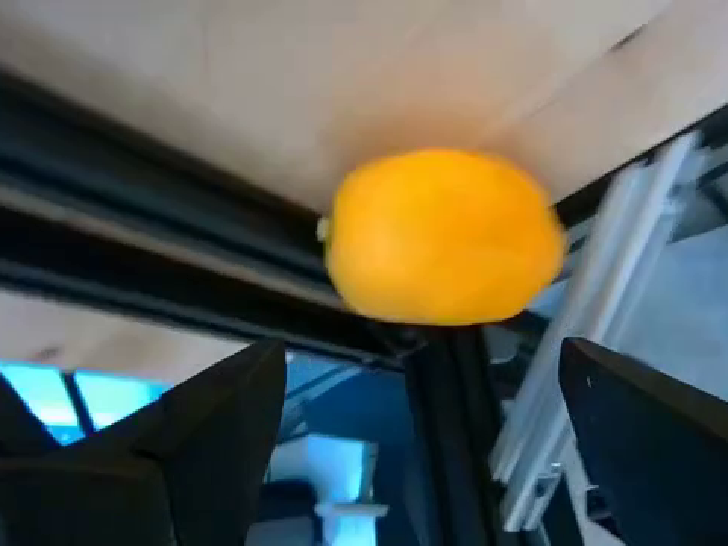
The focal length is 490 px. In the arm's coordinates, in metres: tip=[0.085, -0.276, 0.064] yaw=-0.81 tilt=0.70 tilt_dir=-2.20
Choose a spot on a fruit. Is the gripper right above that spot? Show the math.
Fruit: pixel (443, 235)
Where the gripper would land: (376, 111)
Gap right in the image ≈ 0.014 m
Gap up in the image ≈ -0.013 m
Image right, in the arm's axes = (cos(yaw), sin(yaw)) = (cos(-0.81), sin(-0.81)) = (0.689, -0.724)
Image up, in the arm's axes = (-sin(yaw), cos(yaw)) = (0.724, 0.689)
Move = gap right · image right + gap up · image up = 0.014 · (0.689, -0.724) + (-0.013) · (0.724, 0.689) = (0.000, -0.019) m
Target = tip + move = (0.085, -0.276) + (0.000, -0.019) = (0.085, -0.295) m
Distance to move = √(0.000² + (-0.019)²) = 0.019 m
Lined up (within 0.02 m)? 0.019 < 0.02, so yes
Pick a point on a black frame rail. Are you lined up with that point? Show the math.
Black frame rail: pixel (123, 197)
Where the gripper would land: (376, 111)
Gap right in the image ≈ -0.078 m
Gap up in the image ≈ -0.008 m
Image right, in the arm's axes = (cos(yaw), sin(yaw)) = (cos(-0.81), sin(-0.81)) = (0.689, -0.724)
Image up, in the arm's axes = (-sin(yaw), cos(yaw)) = (0.724, 0.689)
Move = gap right · image right + gap up · image up = -0.078 · (0.689, -0.724) + (-0.008) · (0.724, 0.689) = (-0.060, 0.051) m
Target = tip + move = (0.085, -0.276) + (-0.060, 0.051) = (0.025, -0.225) m
Distance to move = √((-0.060)² + 0.051²) = 0.079 m
Lined up (within 0.02 m)? 0.079 ≥ 0.02, so no
